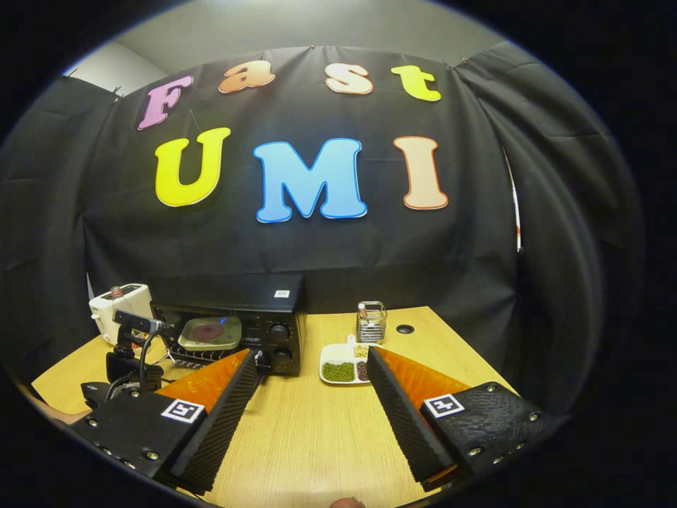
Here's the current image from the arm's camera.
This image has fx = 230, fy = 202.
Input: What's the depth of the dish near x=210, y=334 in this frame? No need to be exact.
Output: 400 millimeters
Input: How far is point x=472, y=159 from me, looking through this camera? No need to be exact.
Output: 679 millimeters
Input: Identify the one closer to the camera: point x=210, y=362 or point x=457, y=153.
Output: Point x=210, y=362
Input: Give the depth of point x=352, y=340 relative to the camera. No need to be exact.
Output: 528 millimeters
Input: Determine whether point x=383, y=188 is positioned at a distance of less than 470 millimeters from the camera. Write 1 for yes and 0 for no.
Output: 0
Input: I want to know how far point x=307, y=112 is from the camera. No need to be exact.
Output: 600 millimeters
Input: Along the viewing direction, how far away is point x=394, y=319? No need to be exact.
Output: 674 millimeters
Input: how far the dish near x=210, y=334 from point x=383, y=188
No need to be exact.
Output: 650 millimeters
